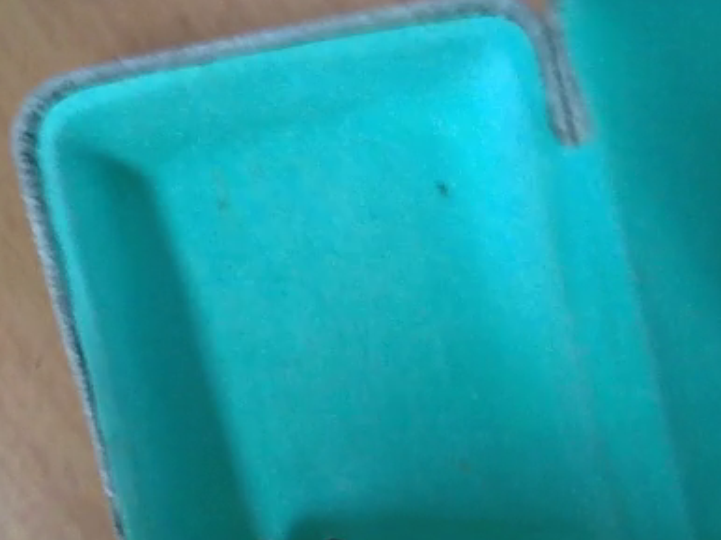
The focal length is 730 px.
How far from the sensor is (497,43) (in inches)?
3.88

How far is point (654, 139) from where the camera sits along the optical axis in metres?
0.09

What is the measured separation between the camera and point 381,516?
9.4 centimetres

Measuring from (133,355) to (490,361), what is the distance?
46 mm

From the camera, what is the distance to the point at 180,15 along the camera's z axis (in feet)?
0.34

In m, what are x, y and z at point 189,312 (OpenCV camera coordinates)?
(-0.022, 0.006, 0.094)

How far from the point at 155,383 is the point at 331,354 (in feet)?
0.08

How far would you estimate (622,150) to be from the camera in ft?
0.31

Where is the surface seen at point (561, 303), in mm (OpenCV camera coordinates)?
(26, 5, 100)

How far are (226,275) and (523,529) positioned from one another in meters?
0.05

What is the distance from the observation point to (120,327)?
0.09 metres

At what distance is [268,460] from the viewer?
0.305ft

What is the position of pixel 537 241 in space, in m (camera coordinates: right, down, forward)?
(0.023, -0.004, 0.101)

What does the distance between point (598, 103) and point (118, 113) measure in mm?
60

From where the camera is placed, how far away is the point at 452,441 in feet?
0.32

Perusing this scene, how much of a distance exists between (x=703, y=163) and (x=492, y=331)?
0.03 m

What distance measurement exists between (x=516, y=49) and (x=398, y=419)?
0.166ft

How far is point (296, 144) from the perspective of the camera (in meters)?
0.10
